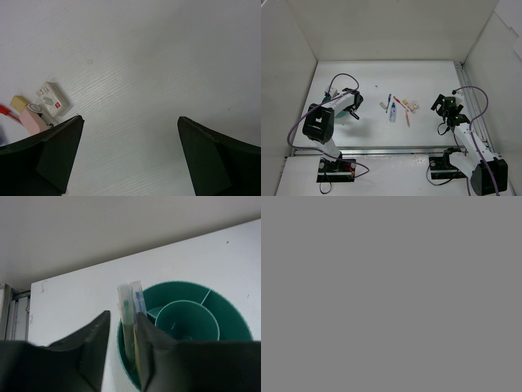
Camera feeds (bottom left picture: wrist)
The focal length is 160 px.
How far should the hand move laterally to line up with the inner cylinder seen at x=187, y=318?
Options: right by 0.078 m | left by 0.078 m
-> right by 0.078 m
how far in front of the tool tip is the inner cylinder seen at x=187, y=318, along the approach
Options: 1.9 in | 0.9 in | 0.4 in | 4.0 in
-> 0.9 in
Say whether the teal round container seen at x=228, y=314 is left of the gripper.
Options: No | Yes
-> No
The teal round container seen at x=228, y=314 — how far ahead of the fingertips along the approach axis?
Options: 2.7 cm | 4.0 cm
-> 2.7 cm
